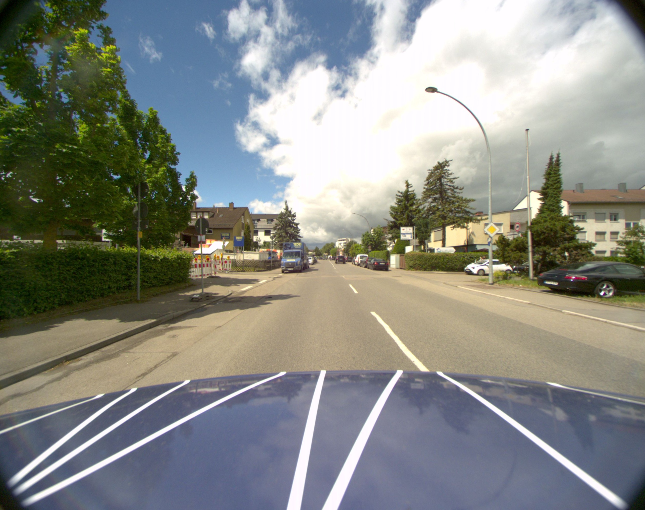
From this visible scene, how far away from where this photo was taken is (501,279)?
41.6ft

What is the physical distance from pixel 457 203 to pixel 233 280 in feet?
83.8

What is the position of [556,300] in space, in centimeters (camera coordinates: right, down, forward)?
(849, 158, 826)

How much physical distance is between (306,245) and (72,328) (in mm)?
21717

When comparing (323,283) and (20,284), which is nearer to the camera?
(20,284)

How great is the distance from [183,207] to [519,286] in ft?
58.0

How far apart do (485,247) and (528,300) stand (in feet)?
75.3

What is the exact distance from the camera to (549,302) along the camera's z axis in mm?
7871

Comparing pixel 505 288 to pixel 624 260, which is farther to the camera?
pixel 624 260

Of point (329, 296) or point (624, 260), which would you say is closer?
point (329, 296)

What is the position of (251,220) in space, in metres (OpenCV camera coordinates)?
(-15.02, -7.78, 47.39)

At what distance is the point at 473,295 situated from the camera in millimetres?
9662

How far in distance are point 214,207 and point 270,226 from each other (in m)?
13.6

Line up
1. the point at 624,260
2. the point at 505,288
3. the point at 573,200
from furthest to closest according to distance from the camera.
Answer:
the point at 573,200 → the point at 624,260 → the point at 505,288

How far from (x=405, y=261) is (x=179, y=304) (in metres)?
21.9

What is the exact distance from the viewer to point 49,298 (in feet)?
18.2

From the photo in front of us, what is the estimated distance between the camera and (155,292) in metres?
9.01

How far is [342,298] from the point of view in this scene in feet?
28.5

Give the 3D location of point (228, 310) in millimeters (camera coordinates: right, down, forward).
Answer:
(-3095, 1696, 7332)

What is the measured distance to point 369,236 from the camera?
142ft

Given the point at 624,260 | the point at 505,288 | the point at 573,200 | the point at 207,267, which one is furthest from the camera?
the point at 573,200

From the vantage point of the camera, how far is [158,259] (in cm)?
906

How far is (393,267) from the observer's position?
90.0 ft
